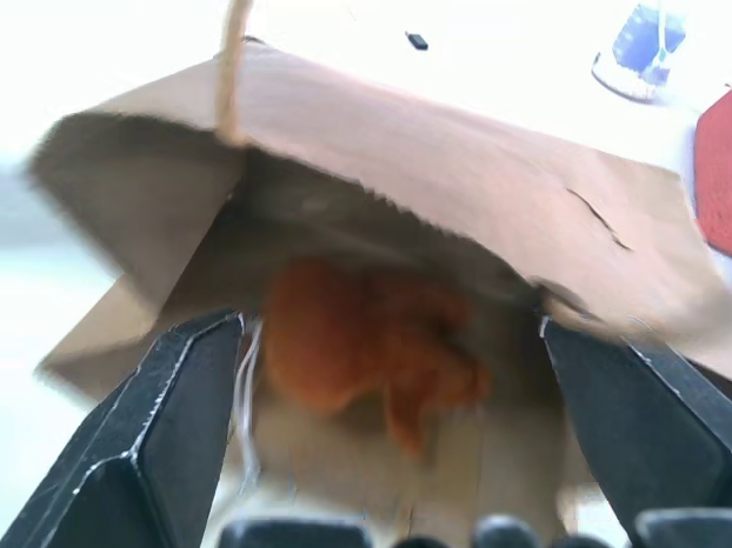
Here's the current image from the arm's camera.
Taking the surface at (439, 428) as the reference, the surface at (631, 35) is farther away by 0.311 metres.
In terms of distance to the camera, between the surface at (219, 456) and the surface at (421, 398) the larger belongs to the surface at (421, 398).
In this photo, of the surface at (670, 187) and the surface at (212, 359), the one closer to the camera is the surface at (212, 359).
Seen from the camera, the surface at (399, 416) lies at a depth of 0.190 metres.
